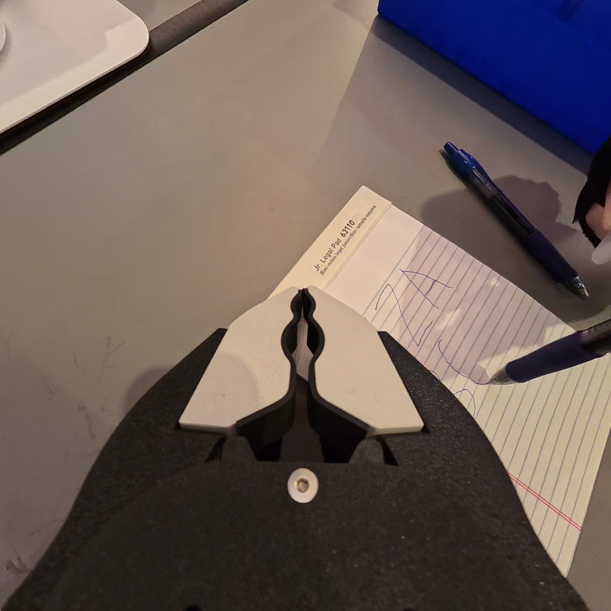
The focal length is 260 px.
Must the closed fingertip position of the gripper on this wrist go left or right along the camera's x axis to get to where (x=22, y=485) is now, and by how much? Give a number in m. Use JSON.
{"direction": "left", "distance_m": 0.124}

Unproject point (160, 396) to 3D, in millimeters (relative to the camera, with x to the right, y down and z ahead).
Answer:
(-40, 25, 70)

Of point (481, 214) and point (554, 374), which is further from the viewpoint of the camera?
point (481, 214)

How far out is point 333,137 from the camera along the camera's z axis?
18.9 cm

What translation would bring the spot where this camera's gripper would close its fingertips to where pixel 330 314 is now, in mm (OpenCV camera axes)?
(11, 11, -39)

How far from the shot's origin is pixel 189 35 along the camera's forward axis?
0.199 m

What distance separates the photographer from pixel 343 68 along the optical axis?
0.688 feet

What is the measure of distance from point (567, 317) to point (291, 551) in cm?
22.1

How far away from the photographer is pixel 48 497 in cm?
11.3

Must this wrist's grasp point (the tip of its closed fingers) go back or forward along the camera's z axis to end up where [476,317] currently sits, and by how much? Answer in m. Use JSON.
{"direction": "forward", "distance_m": 0.019}

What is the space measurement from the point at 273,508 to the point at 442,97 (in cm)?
29.5

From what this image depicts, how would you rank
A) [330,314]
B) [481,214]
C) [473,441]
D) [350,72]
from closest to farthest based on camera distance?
[473,441], [330,314], [481,214], [350,72]

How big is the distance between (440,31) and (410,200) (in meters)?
0.165

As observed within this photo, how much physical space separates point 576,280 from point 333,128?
0.198 m

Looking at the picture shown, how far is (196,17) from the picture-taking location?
0.672 feet

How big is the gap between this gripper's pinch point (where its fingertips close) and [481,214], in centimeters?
14.6

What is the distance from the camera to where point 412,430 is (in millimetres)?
64

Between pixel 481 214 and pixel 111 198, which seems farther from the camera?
pixel 481 214

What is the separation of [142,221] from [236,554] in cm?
16.8

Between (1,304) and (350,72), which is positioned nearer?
(1,304)

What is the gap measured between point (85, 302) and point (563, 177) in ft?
1.140

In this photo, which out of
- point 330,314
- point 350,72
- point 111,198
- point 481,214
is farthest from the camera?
point 350,72

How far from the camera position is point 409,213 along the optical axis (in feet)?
0.587

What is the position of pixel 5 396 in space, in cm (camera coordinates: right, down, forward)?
(-14.2, 4.3, 12.1)

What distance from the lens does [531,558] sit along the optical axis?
0.044m

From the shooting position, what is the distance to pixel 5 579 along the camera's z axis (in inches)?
4.10

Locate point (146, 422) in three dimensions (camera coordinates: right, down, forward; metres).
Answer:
(-0.039, 0.029, 0.064)
